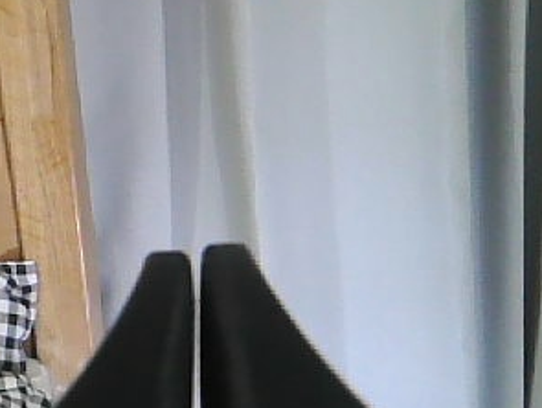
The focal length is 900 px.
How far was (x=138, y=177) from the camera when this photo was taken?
0.994 metres

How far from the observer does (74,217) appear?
34.41 inches

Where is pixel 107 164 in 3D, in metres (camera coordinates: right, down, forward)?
(-0.176, -0.042, 0.981)

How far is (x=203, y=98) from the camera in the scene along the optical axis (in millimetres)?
956

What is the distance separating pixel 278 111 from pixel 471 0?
0.244m

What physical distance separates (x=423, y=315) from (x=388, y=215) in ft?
0.386

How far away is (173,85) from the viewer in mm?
969

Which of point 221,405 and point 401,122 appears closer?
point 221,405

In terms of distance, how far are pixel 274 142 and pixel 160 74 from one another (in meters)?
0.149

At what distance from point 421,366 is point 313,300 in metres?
0.144

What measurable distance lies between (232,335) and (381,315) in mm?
946

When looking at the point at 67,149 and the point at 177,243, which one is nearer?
the point at 67,149

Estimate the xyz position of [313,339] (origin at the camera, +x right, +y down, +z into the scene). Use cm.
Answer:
(4.5, 14.3, 101.8)

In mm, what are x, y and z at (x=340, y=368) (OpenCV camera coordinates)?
(75, 177, 1045)

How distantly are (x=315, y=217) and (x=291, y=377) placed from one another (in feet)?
2.932

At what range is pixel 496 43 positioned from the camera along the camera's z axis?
3.354 feet

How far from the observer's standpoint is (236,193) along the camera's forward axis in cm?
94.7

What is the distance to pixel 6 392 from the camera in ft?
2.755

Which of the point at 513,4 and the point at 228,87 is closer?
the point at 228,87

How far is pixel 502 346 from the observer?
1.183 meters

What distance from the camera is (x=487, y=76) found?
1041 millimetres

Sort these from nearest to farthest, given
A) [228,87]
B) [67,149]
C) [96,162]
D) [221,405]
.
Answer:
[221,405] → [67,149] → [228,87] → [96,162]

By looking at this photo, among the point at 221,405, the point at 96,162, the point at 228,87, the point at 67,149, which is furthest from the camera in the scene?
the point at 96,162
